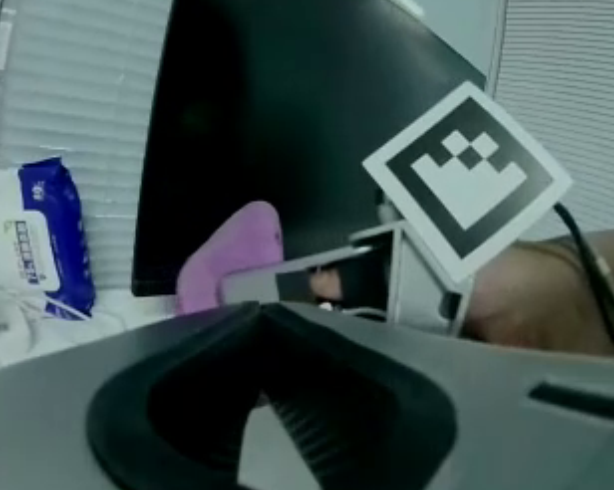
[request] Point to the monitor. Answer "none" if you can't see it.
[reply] 266,94
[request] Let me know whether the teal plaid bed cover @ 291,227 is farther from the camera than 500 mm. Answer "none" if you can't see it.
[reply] none
